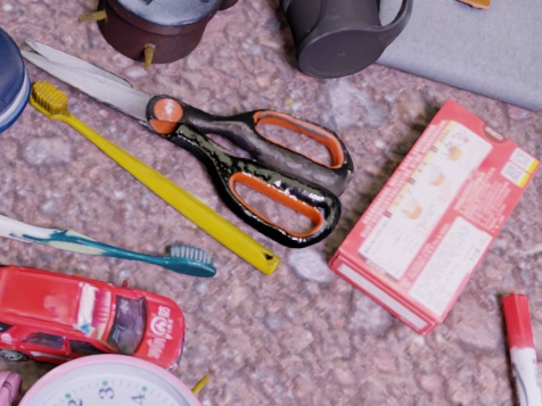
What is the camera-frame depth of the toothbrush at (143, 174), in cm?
64.7
